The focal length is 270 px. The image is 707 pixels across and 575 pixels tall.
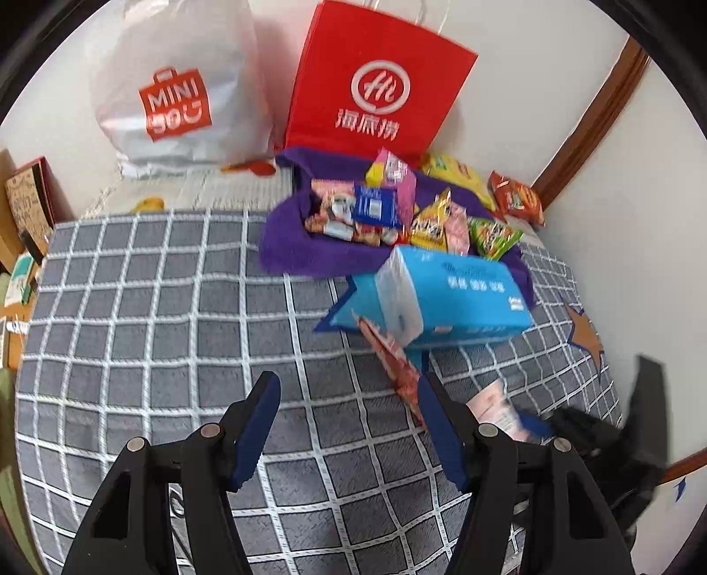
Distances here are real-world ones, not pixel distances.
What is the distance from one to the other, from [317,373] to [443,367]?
122 millimetres

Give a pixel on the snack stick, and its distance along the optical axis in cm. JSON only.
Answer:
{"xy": [393, 358], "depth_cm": 20.8}

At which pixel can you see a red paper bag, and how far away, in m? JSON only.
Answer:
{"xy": [379, 83], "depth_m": 0.279}

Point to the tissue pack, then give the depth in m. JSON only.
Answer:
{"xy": [451, 301], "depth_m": 0.219}

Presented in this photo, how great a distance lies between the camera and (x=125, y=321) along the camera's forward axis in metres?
0.177

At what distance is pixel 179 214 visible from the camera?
0.788 ft

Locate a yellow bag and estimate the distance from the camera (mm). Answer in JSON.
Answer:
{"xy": [460, 177], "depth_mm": 453}

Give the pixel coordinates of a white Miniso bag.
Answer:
(176,88)

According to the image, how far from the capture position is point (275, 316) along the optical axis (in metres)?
0.228

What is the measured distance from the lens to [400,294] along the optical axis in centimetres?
23.3

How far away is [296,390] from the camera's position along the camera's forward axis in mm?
198

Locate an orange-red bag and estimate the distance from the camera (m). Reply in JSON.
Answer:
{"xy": [516, 197], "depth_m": 0.527}

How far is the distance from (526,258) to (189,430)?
55.7 centimetres

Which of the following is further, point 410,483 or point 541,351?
point 541,351

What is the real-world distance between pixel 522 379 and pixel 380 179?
29.5cm

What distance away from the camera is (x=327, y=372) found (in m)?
0.214

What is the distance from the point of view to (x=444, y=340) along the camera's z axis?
0.230 meters

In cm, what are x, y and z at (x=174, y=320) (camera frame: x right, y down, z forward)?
(-14.6, 1.0, 19.4)

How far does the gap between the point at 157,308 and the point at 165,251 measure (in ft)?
0.216

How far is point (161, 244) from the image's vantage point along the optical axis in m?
0.223

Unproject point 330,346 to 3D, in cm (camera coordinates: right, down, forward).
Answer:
(-1.5, 3.2, 22.8)

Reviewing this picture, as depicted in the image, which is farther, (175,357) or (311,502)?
(175,357)

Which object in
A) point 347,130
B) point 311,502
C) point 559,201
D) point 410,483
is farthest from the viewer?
point 559,201
